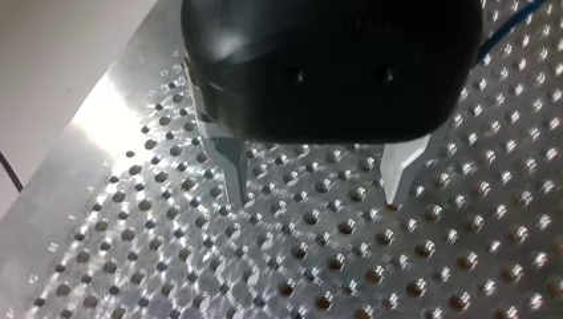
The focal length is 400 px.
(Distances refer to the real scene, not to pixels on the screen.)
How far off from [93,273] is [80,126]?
0.374ft

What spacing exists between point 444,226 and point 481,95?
0.090 m

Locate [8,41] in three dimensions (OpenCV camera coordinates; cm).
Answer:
(-105.3, -48.1, 153.7)

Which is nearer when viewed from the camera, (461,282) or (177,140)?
(461,282)

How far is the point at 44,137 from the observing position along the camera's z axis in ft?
4.098

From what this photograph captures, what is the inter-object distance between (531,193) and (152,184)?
22.0 centimetres

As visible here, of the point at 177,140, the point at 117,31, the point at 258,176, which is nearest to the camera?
the point at 258,176

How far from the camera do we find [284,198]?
0.777 ft

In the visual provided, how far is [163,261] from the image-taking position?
0.232m

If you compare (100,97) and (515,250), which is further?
(100,97)

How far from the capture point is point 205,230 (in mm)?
238

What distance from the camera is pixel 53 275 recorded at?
0.239 meters

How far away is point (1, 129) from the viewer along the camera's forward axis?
1290 mm

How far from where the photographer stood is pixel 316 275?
0.213 m

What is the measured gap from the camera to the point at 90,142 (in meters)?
0.285

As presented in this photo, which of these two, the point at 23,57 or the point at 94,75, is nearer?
the point at 94,75

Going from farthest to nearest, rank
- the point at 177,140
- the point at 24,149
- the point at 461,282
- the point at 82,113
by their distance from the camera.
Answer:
the point at 24,149, the point at 82,113, the point at 177,140, the point at 461,282

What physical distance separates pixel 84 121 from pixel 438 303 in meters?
0.262

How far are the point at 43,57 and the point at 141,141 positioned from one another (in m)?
1.452

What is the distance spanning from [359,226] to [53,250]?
185mm

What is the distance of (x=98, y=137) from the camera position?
0.939ft

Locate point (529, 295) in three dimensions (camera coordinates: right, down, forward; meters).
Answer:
(0.115, 0.060, 0.191)

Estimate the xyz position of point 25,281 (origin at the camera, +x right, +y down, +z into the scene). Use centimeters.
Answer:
(-15.4, 6.7, 24.0)
